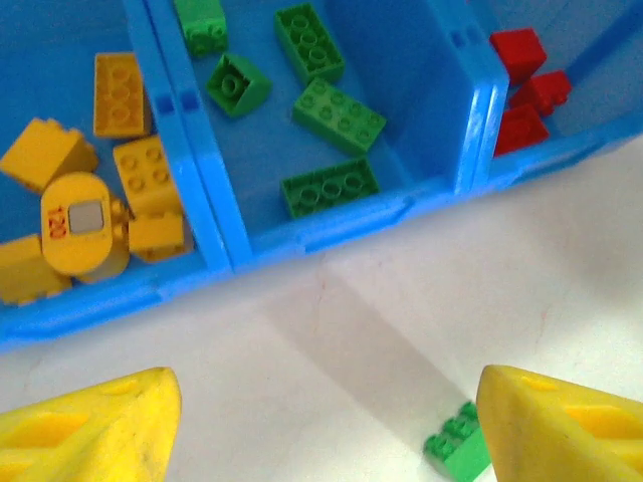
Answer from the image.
Give me the range from the camera to the green lego located at [313, 54]. Measure in centimeters. Round it. Say it as you would aloud.
Thirty centimetres
What translation of the gripper, in its own frame, lands the fingertips on the yellow lego located at [47, 151]? Measure in centimeters. Round it. Say it as you would aloud.
Seventeen centimetres to the left, then two centimetres up, then seventeen centimetres forward
how much to nudge the hand left or right for the green lego located at [313, 54]
Measure in centimeters. Round it. Say it as you would aloud.
One centimetre to the left
